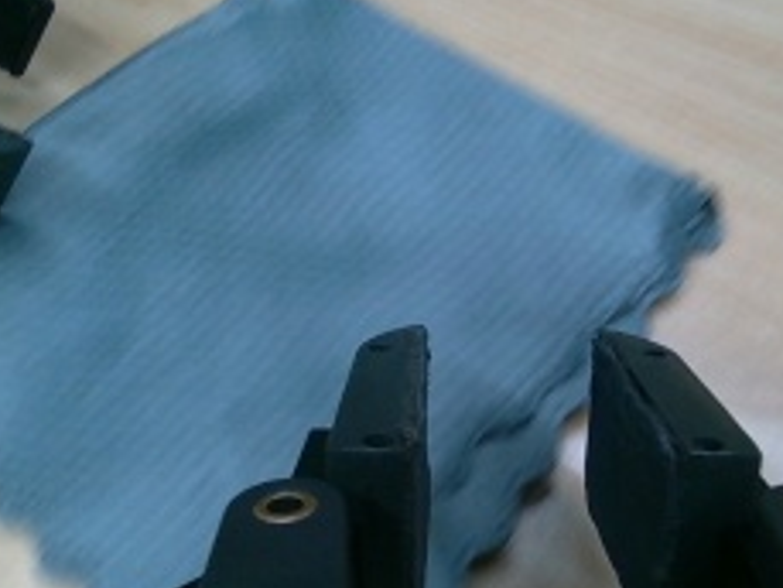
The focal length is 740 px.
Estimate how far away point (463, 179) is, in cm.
15.0
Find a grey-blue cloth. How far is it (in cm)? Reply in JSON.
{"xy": [299, 189], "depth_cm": 15.1}
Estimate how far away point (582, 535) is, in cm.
11.6
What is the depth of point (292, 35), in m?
0.164
